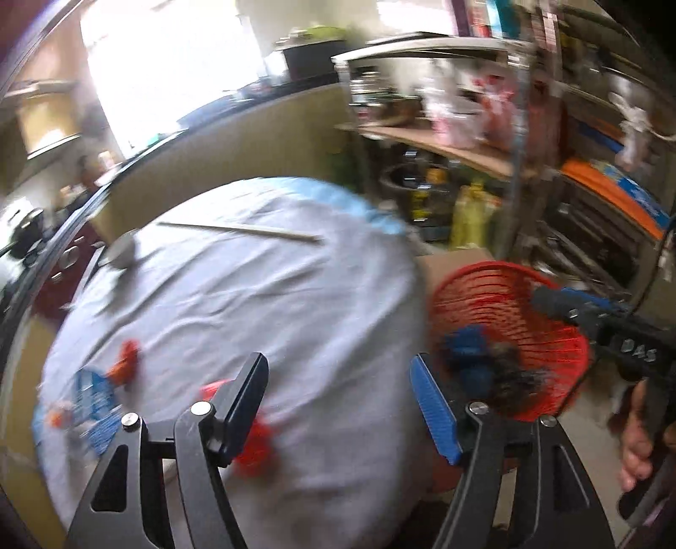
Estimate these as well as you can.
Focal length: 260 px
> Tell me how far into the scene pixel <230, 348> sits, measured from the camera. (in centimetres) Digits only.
26.8
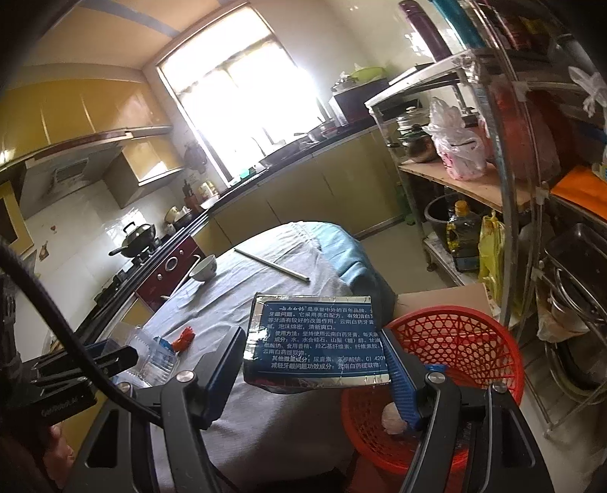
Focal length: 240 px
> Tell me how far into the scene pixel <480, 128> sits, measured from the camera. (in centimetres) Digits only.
38.8
